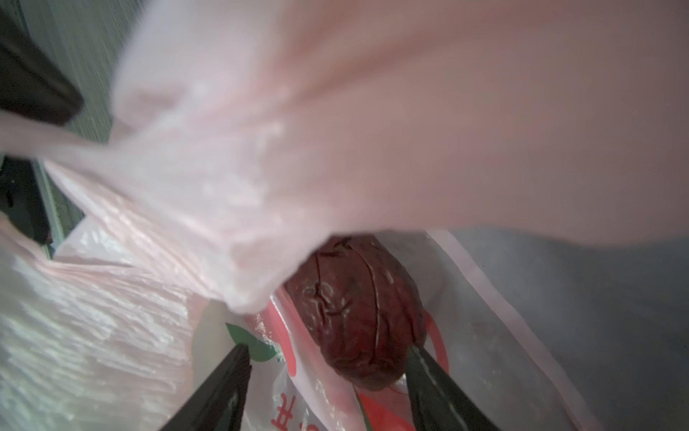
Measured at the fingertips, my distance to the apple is 17 mm.
